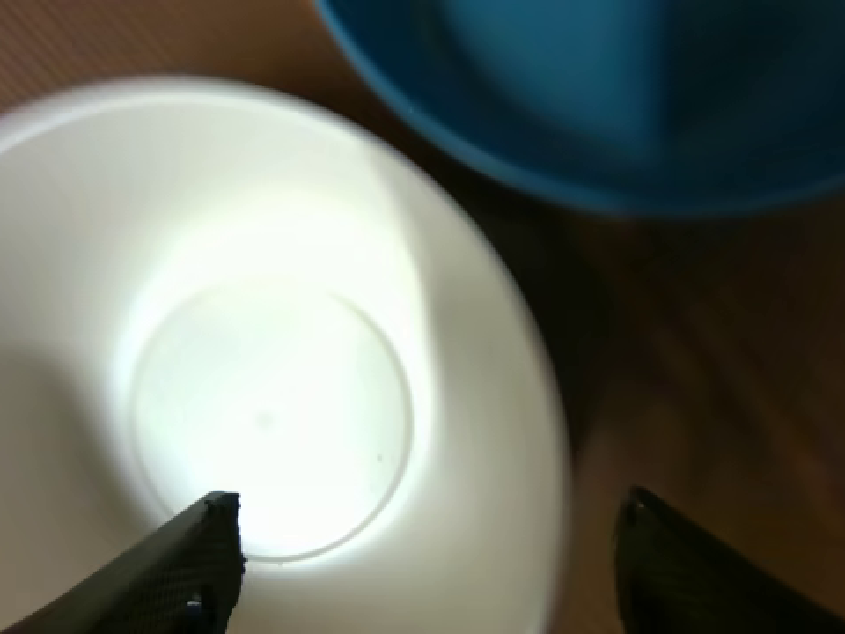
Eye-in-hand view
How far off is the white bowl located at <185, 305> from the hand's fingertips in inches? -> Around 4.7 inches, I'd say.
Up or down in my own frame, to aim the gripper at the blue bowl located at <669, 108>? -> You'd move up.
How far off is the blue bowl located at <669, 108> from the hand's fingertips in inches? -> Around 5.8 inches, I'd say.
